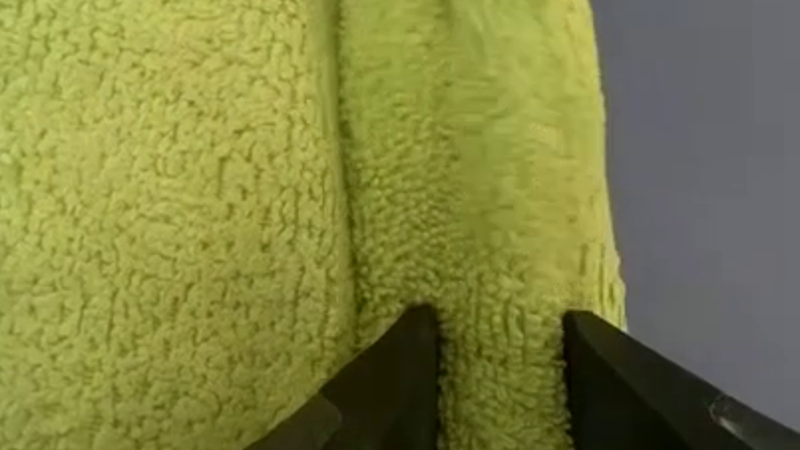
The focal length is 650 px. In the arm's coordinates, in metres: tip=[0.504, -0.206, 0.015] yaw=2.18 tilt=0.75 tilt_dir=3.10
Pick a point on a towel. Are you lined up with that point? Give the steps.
Towel: at (494, 267)
Spot straight below the gripper: (498, 345)
Error right in the image ≈ -0.007 m
Error up in the image ≈ 0.011 m
Image right, in the arm's axes = (cos(yaw), sin(yaw)) = (cos(2.18), sin(2.18)) = (-0.572, 0.820)
Image up, in the arm's axes = (-sin(yaw), cos(yaw)) = (-0.820, -0.572)
Move = error right × image right + error up × image up = -0.007 × (-0.572, 0.820) + 0.011 × (-0.820, -0.572) = (-0.005, -0.012) m
New position = tip + move = (0.504, -0.206) + (-0.005, -0.012) = (0.499, -0.218) m
Length of the move = √((-0.005)² + (-0.012)²) = 0.013 m
Lined up (within 0.02 m)? 0.013 < 0.02, so yes
